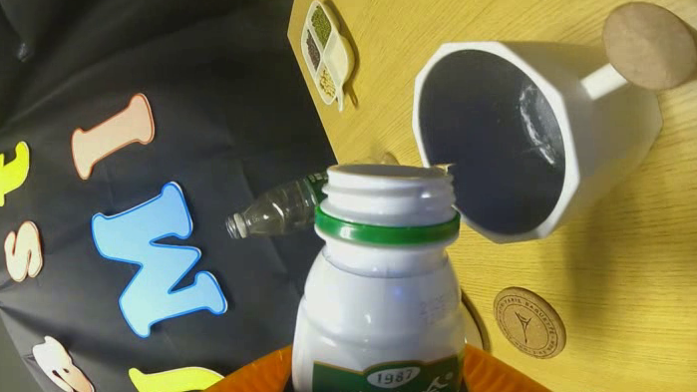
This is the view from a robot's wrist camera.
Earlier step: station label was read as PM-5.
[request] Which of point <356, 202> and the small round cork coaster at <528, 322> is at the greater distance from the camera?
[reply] Between point <356, 202> and the small round cork coaster at <528, 322>, the object deeper in the scene is the small round cork coaster at <528, 322>.
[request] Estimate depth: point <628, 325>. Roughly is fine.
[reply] The estimated depth of point <628, 325> from the camera is 16 centimeters.
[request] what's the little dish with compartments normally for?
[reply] It's for keeping small portions of things like seasonings or seeds separate.
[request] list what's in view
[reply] A white bottle, a clear bottle, a white angular container with a dark interior, a round coaster, a small divided dish and colorful cutout letters on a dark backdrop.
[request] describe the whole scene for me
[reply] A white bottle with a green ring around its neck is close to the camera, with orange parts on either side of it. Behind it is a wood-look surface with a white angular container, a round coaster and a small divided dish. A clear bottle is also in view, and a dark backdrop carries colorful cutout letters.
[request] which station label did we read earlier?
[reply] The station label was PM-5.
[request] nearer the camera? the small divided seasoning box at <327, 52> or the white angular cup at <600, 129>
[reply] Of the small divided seasoning box at <327, 52> and the white angular cup at <600, 129>, nearest the camera position is the white angular cup.
